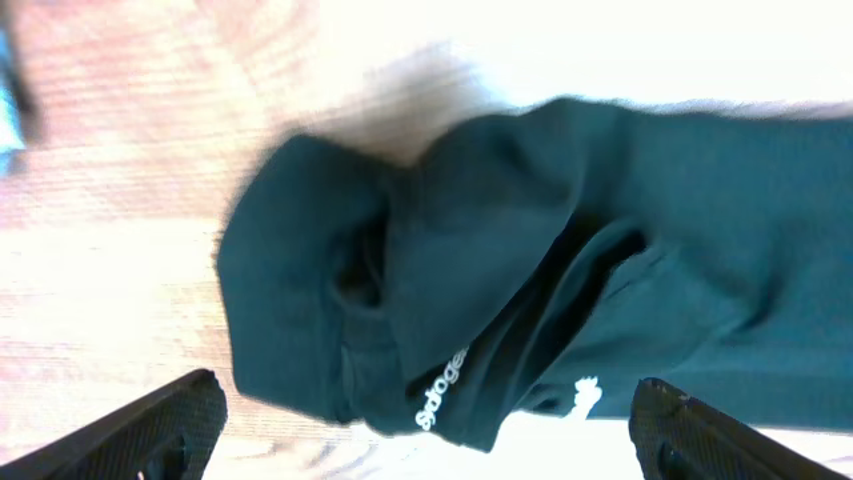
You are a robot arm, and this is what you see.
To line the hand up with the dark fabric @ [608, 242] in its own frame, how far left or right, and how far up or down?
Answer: 96 mm to the right, 29 mm down
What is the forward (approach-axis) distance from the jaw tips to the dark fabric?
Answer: around 135 mm
